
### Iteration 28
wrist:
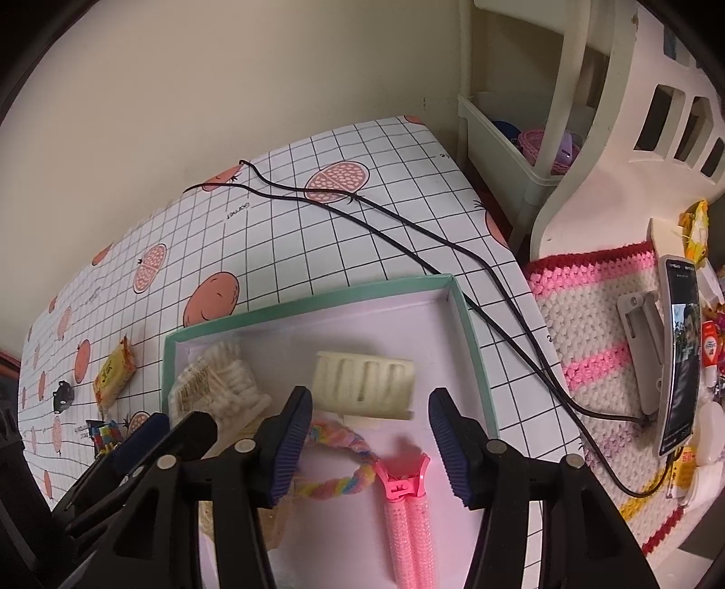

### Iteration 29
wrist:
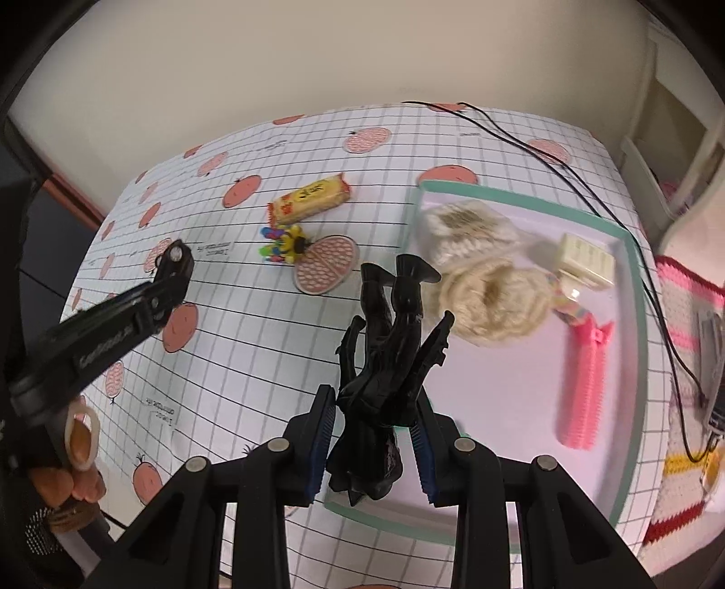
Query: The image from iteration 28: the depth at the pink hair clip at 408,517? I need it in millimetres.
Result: Roughly 130 mm.
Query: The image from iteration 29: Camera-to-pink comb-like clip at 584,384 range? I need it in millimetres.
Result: Its depth is about 161 mm.
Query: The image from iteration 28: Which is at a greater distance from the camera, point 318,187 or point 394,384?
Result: Point 318,187.
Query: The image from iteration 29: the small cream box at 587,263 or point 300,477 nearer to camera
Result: point 300,477
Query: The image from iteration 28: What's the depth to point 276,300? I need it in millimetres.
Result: It's 224 mm away.
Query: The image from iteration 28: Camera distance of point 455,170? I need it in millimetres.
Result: 251 mm, roughly.
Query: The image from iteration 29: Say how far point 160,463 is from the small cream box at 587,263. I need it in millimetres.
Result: Roughly 475 mm.
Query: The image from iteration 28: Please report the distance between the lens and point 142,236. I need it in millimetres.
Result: Estimated at 309 mm.
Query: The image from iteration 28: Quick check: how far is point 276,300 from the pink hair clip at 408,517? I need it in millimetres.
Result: I get 189 mm.
